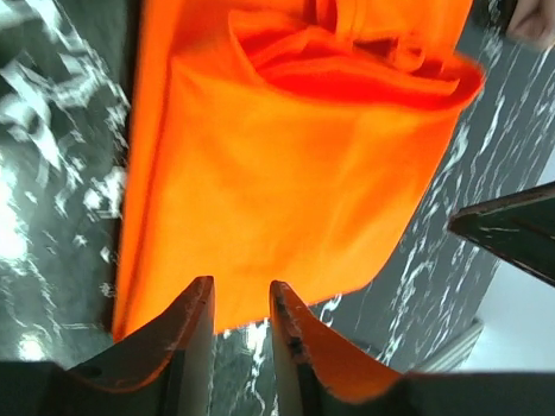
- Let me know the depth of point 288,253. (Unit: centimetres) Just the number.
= 26.9
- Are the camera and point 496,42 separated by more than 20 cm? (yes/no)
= yes
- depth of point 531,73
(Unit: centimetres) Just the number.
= 44.7
